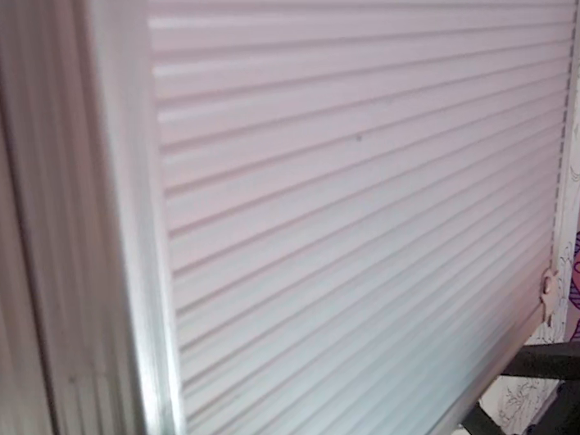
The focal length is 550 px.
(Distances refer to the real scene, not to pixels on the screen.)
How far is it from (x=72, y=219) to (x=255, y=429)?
0.045 metres

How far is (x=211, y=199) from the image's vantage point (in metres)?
0.071

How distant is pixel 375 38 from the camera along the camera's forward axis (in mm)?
97

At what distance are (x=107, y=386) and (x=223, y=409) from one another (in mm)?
19

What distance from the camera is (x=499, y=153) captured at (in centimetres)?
16.0

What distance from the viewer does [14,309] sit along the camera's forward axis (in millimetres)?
81

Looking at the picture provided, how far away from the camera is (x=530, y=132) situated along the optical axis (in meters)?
0.182

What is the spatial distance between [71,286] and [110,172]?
19 millimetres

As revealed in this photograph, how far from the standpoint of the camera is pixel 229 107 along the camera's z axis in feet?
0.231

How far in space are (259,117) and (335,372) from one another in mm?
50

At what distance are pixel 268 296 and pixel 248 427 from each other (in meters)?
0.020

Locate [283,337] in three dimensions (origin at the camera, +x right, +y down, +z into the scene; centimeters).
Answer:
(-0.2, 1.8, 9.0)

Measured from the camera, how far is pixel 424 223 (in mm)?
125

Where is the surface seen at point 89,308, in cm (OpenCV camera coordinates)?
(-2.6, 1.1, 6.8)

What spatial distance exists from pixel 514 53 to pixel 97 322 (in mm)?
130

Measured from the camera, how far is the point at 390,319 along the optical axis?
0.386 feet

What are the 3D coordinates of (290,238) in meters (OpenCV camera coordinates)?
(-0.001, 0.003, 0.086)

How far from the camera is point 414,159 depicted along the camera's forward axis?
0.380 ft
